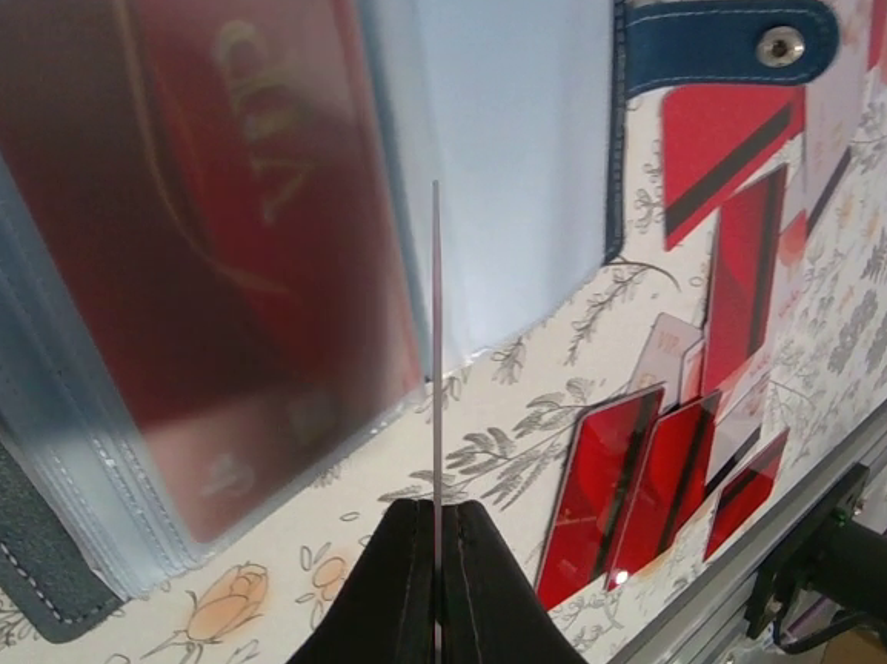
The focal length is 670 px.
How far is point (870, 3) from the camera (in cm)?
26.5
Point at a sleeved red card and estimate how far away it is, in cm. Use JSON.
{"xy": [168, 80], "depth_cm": 8.5}
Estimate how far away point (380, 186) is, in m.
0.117
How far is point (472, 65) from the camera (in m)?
0.126
